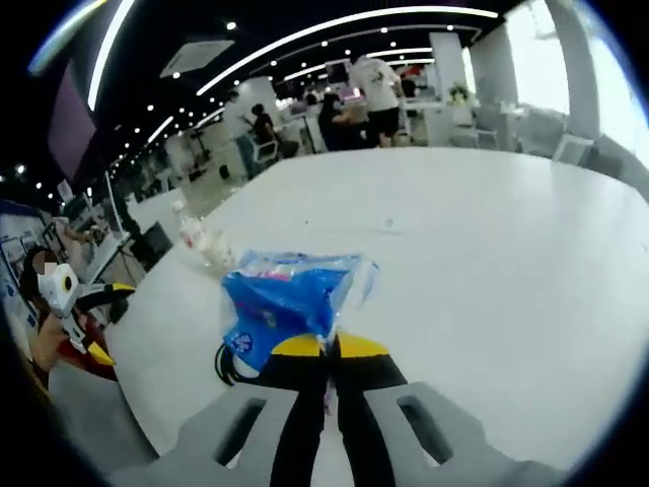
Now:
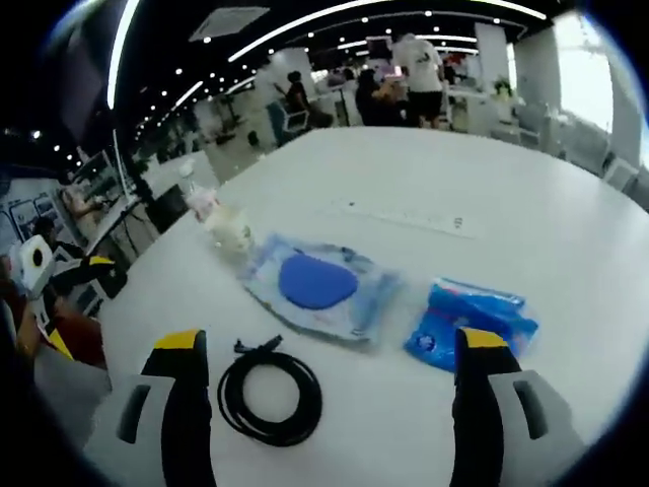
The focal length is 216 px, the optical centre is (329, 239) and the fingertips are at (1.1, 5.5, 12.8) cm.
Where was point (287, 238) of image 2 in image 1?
[260, 252]
